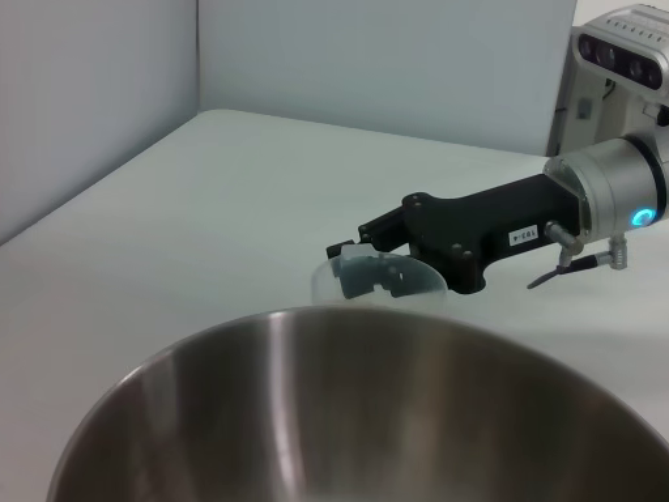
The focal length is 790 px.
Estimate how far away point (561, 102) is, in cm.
173.7
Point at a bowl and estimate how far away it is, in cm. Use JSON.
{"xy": [309, 415], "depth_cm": 37.0}
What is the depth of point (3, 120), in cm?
58.6
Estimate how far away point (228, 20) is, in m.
0.875
